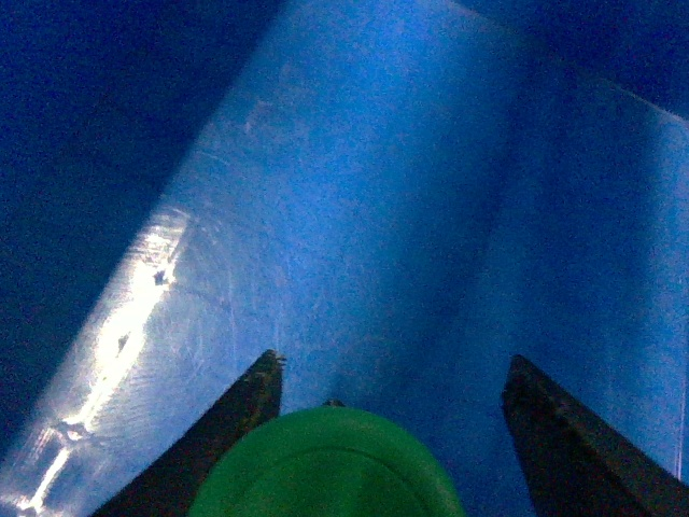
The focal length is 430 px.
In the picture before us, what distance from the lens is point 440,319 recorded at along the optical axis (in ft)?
0.659

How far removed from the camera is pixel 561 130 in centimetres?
25.2

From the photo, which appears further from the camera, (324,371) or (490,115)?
(490,115)

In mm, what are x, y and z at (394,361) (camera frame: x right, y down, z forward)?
(19, 42, 190)

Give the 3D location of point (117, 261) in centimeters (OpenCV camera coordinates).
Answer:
(-9.4, -0.2, 17.5)

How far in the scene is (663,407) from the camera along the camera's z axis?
0.215m

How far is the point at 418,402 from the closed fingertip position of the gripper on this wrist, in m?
0.096

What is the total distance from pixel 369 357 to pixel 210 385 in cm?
6.7

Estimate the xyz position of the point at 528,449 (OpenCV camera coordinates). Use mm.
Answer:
(36, 38, 88)

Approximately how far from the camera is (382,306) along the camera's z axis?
196 millimetres

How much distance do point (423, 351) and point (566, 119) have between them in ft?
0.556

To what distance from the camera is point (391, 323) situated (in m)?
0.195

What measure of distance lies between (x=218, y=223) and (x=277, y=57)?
9.5 centimetres

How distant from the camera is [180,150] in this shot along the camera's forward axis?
0.193m

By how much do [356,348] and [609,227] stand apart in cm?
16.3

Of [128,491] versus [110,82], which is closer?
[128,491]

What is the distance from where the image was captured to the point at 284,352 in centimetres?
18.0

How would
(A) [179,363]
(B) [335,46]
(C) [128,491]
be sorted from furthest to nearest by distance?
(B) [335,46], (A) [179,363], (C) [128,491]

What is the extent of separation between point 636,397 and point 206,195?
22.9 cm

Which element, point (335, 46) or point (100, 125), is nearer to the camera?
point (100, 125)

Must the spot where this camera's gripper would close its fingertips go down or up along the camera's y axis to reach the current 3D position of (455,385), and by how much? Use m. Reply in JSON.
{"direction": "down", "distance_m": 0.031}

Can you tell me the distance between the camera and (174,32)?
208 millimetres

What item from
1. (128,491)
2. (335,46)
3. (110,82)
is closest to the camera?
(128,491)

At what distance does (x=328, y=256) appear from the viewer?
196mm

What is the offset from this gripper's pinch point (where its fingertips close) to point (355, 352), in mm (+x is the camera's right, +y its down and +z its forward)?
(-7, 15, 86)

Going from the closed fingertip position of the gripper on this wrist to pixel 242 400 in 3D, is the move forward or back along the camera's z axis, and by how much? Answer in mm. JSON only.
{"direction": "back", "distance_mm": 24}

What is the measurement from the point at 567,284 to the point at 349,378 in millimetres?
126
